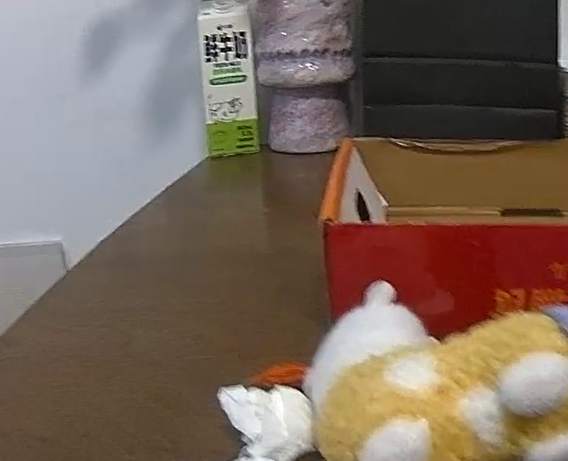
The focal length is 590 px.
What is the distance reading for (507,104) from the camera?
72.1cm

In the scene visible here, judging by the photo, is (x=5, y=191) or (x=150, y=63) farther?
(x=5, y=191)

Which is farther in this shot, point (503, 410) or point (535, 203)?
point (535, 203)

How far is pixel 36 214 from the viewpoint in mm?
1066

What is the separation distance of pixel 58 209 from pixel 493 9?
2.634ft

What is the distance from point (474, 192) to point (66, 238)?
80.8 cm

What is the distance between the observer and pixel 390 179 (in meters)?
0.52

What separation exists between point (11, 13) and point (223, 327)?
0.87m

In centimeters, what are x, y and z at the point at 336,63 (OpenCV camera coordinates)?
(6.3, -22.1, 75.9)

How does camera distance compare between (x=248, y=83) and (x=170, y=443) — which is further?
(x=248, y=83)

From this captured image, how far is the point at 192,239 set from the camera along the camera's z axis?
524 mm

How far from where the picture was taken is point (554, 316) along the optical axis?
0.19 m

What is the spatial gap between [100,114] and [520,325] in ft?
2.99

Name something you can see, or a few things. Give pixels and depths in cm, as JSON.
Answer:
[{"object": "plush toy", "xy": [455, 409], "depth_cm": 17.9}]

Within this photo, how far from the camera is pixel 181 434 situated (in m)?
0.27

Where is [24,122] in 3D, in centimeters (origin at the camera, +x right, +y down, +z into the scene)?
(-47.9, -20.9, 100.6)

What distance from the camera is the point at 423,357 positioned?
0.20 metres

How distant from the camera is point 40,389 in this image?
320 millimetres
